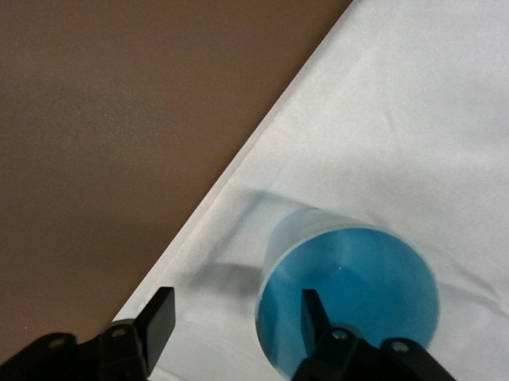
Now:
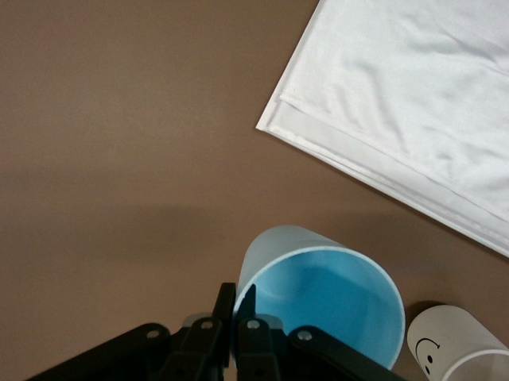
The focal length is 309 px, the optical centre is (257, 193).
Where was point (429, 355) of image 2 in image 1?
out of view
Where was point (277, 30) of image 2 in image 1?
[160, 190]
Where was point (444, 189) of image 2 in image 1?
out of view
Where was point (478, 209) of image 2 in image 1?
out of view
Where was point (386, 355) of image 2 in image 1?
moved
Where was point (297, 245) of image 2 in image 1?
moved
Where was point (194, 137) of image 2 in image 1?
out of view
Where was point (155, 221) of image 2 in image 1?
out of view
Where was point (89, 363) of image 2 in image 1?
on the gripper
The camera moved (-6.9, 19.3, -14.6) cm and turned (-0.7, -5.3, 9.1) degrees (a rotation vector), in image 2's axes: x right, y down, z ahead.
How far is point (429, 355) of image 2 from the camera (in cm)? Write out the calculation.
Same point in image 1: out of view, so can't triangulate
Estimated depth ~ 33.3 cm
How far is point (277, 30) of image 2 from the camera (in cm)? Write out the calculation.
Same point in image 1: (160, 190)
Lens distortion: small
Without the rotation = (160, 190) rotated by (0.7, 5.3, -9.1) degrees = (191, 199)
Parallax in y = 199 - 30 = 169 px
Pixels from centre = 199 - 193 = 6 px
Depth = (focal length * move down - pixels from centre * move ahead) / parallax = (309 * 19.3 - 6 * (-14.6)) / 169 = (5963.7 - (-87.6)) / 169 = 6051.3 / 169 = 35.8 cm
